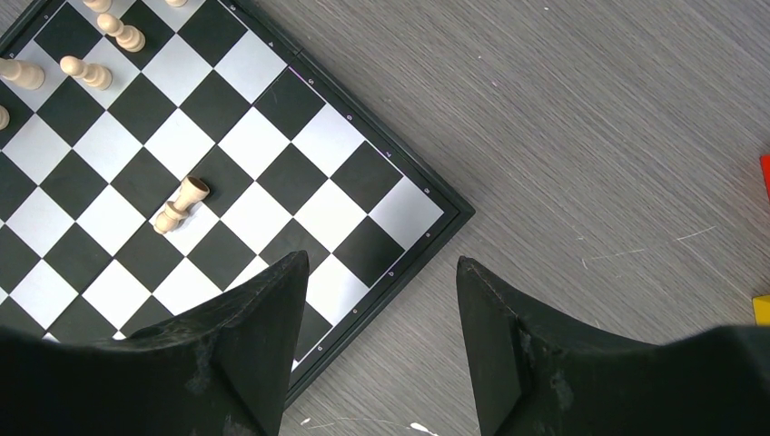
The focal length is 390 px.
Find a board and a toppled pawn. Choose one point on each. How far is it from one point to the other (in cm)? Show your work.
Board: pixel (222, 109), depth ≈ 26.4 cm
Toppled pawn: pixel (193, 191), depth ≈ 25.2 cm
Offset in the image plane ≈ 5.8 cm
Depth offset = 26.4 − 25.2 = 1.2 cm
Distance = √(offset in the image plane² + depth offset²) = √(5.8² + 1.2²) = 5.9 cm
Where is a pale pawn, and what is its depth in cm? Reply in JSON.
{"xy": [129, 38], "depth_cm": 25.5}
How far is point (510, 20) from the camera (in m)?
0.28
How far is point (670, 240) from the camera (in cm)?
27.9
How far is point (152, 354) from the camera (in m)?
0.05
